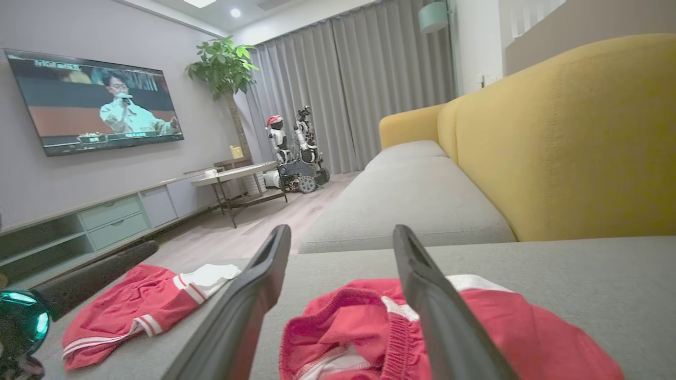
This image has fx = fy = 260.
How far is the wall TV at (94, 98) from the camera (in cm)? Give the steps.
Physical size ≈ 73.1 cm
Opposite edges: (90, 60), (101, 150)
Size in the image = √((101 − 90)² + (150 − 60)²) = 91 px
Distance = focal length × physical size ÷ size in the image = 260 × 73.1 ÷ 91 = 208.9 cm
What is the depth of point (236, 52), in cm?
319.0
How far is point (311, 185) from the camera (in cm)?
302.7
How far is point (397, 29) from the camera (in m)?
3.218
